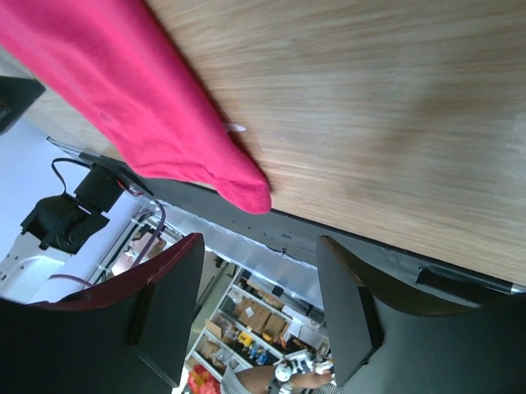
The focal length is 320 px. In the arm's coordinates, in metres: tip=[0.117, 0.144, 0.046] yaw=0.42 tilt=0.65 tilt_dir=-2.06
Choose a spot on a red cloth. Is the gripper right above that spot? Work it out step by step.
Red cloth: pixel (103, 52)
Where the gripper would land: (300, 167)
Gap right in the image: about -0.098 m
Gap up in the image: about 0.034 m
Image right, in the arm's axes = (cos(yaw), sin(yaw)) = (cos(0.42), sin(0.42)) = (0.913, 0.408)
Image up, in the arm's axes = (-sin(yaw), cos(yaw)) = (-0.408, 0.913)
Move = gap right * image right + gap up * image up = -0.098 * (0.913, 0.408) + 0.034 * (-0.408, 0.913) = (-0.103, -0.009) m
New position = tip + move = (0.117, 0.144) + (-0.103, -0.009) = (0.014, 0.135) m
Distance to move = sqrt((-0.103)^2 + (-0.009)^2) = 0.103 m
Lined up (within 0.02 m)? 0.103 >= 0.02, so no
